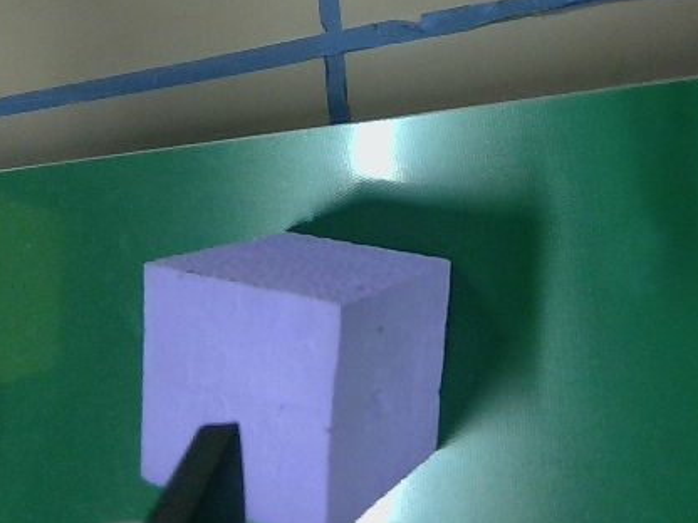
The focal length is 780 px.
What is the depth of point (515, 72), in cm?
29.4
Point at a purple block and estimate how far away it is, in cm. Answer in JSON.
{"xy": [297, 381], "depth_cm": 19.0}
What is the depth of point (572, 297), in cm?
21.6
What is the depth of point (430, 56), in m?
0.309
